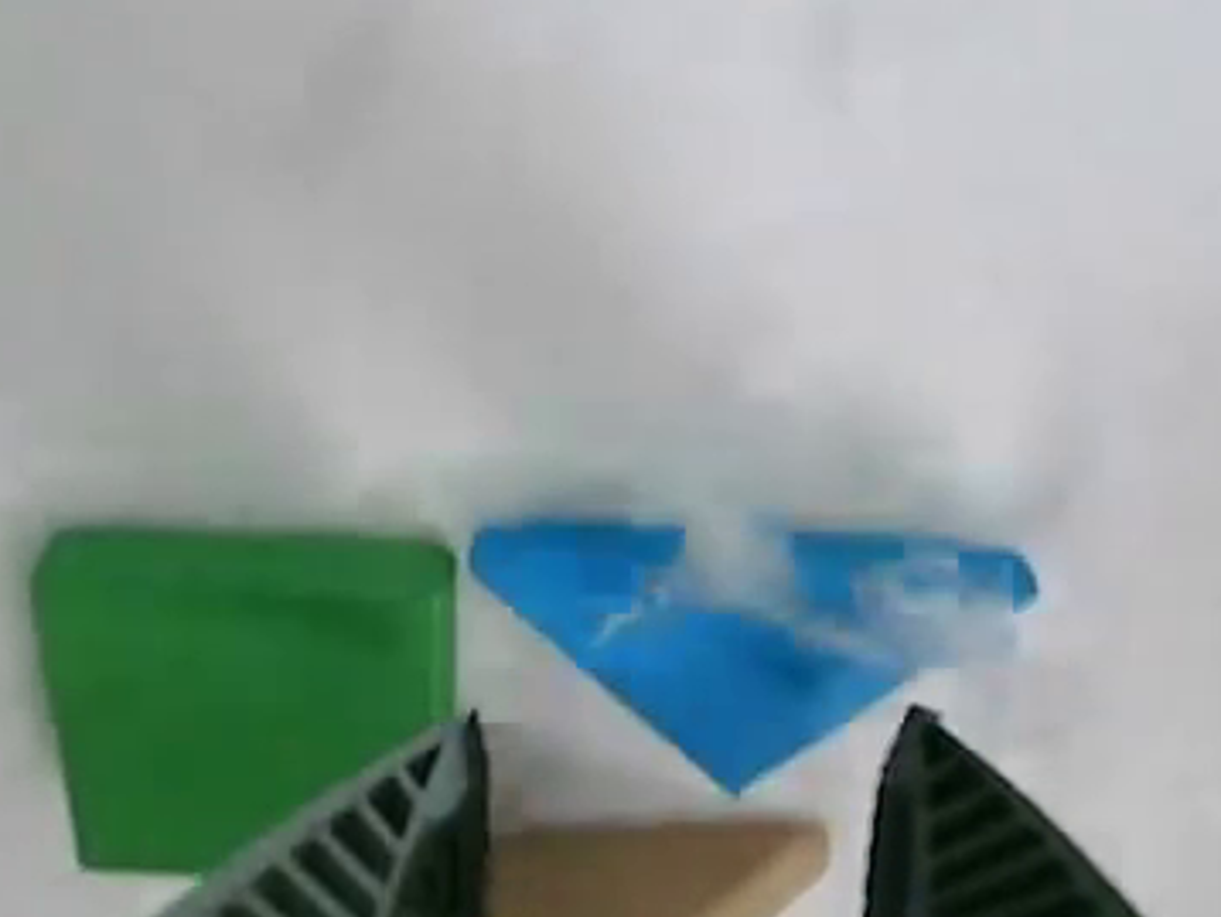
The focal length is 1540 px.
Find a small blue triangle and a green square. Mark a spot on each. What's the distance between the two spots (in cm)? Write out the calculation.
Small blue triangle: at (738, 683), depth ≈ 13.1 cm
Green square: at (230, 673), depth ≈ 13.0 cm
Offset across the image ≈ 4.3 cm
Depth offset = 13.1 − 13.0 = 0.1 cm
Distance = √(offset across the image² + depth offset²) = √(4.3² + 0.1²) = 4.3 cm
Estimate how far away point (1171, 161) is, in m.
0.112
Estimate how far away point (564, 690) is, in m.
0.141
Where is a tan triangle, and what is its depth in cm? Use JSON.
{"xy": [619, 915], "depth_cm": 13.8}
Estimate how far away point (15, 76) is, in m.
0.109
